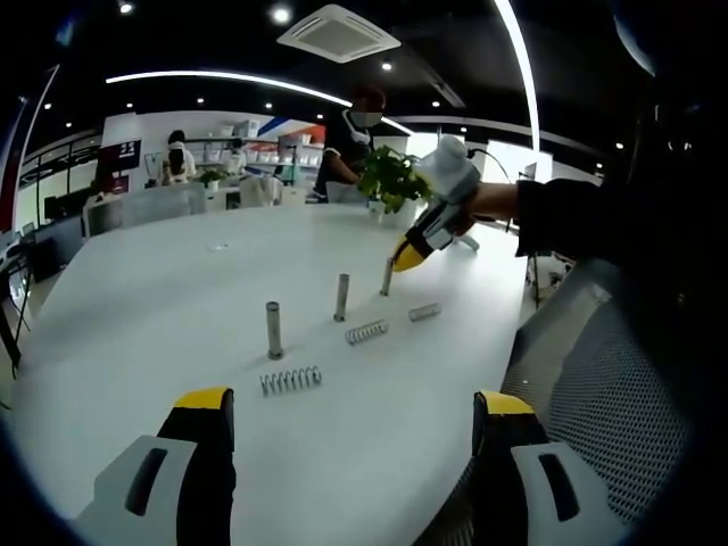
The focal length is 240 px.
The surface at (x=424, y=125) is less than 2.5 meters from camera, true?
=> No
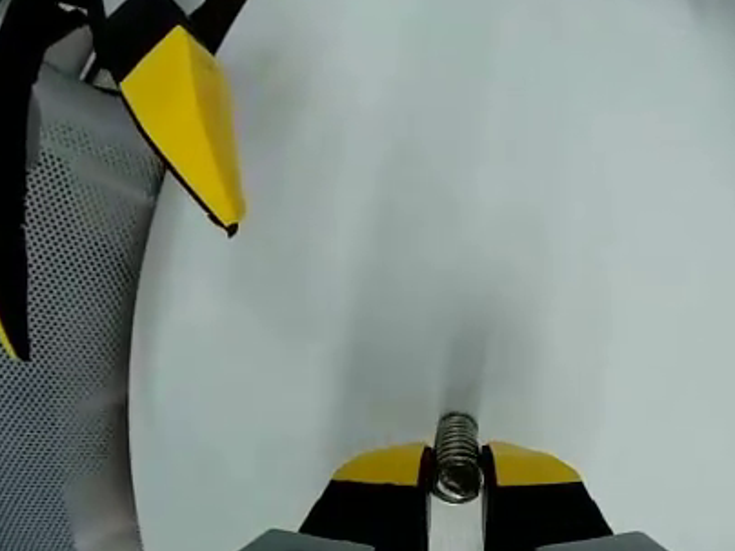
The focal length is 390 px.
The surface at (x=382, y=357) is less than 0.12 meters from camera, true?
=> No
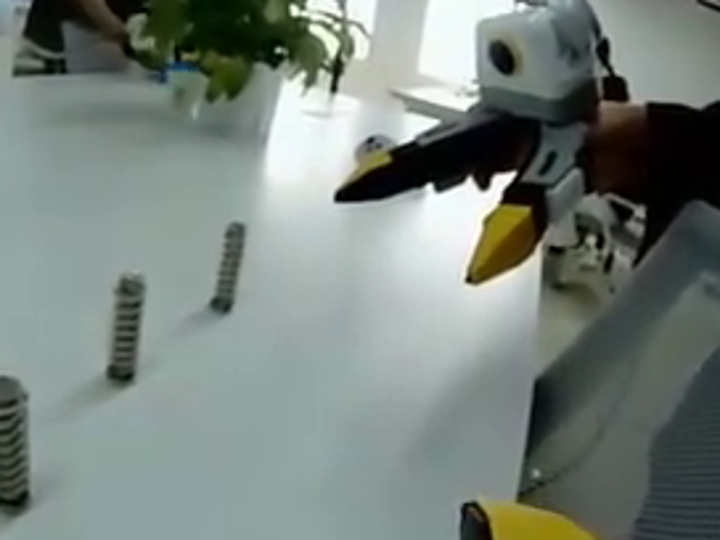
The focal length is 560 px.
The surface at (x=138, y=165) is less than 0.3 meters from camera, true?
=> No
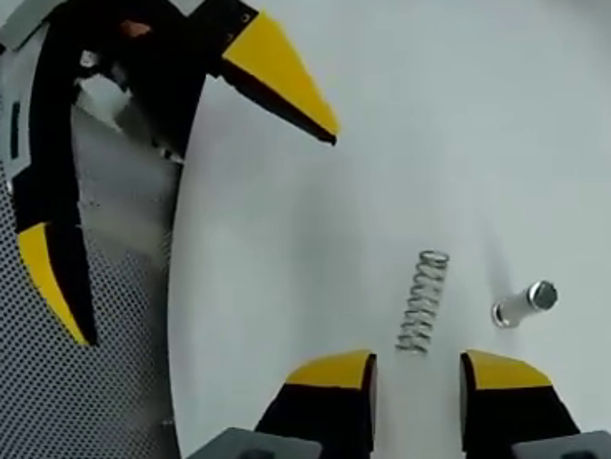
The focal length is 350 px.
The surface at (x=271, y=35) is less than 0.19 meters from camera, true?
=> Yes
